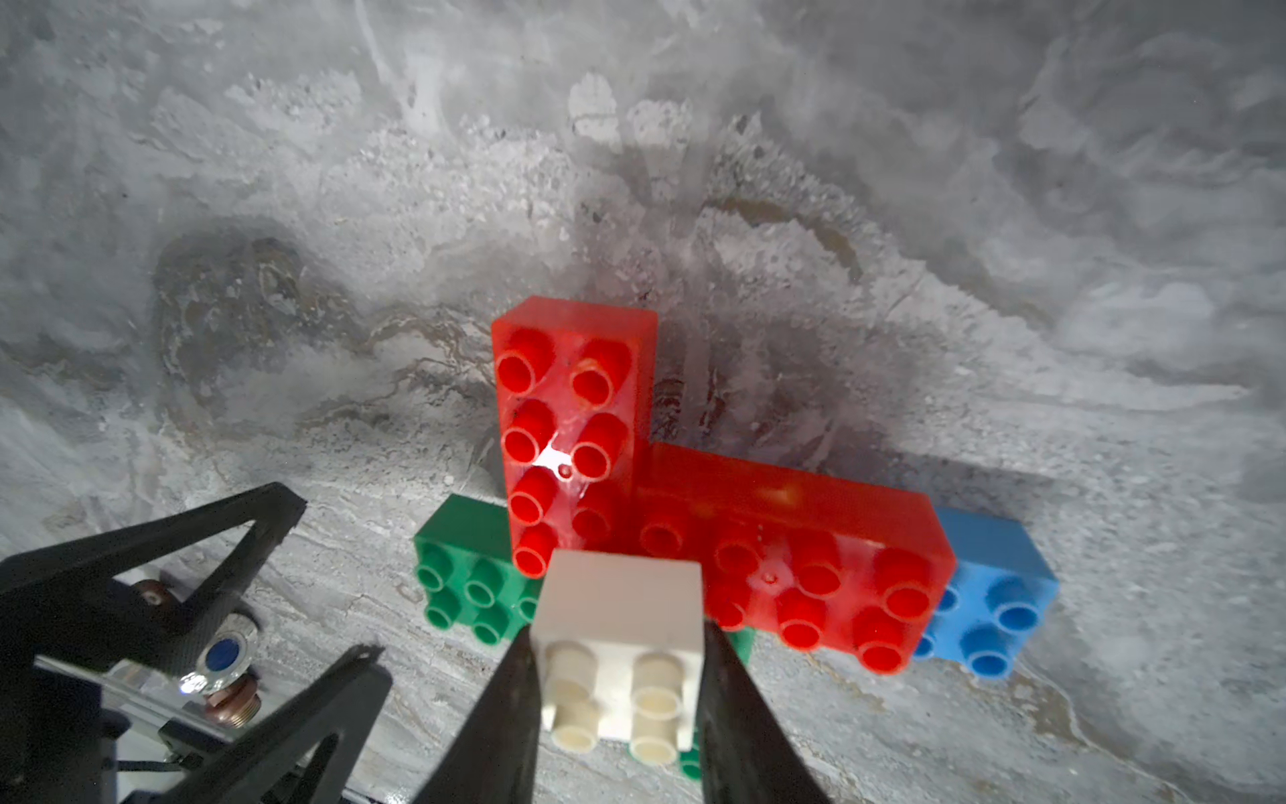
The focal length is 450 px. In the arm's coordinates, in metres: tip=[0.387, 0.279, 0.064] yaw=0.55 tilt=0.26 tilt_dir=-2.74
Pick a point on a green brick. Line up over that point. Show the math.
Green brick: pixel (484, 598)
Spot straight below the gripper: (626, 650)
Error right in the image ≈ -0.046 m
Error up in the image ≈ -0.018 m, ignoring height (the point only appears above the landing spot because of the viewpoint)
Image right, in the arm's axes = (cos(yaw), sin(yaw)) = (cos(0.55), sin(0.55)) = (0.853, 0.523)
Image up, in the arm's axes = (-sin(yaw), cos(yaw)) = (-0.523, 0.853)
Move = error right × image right + error up × image up = -0.046 × (0.853, 0.523) + (-0.018) × (-0.523, 0.853) = (-0.030, -0.039) m
Target = tip + move = (0.387, 0.279) + (-0.030, -0.039) = (0.357, 0.240) m
Length of the move = √((-0.030)² + (-0.039)²) = 0.049 m
Lined up before moving (within 0.02 m)? 0.049 ≥ 0.02, so no
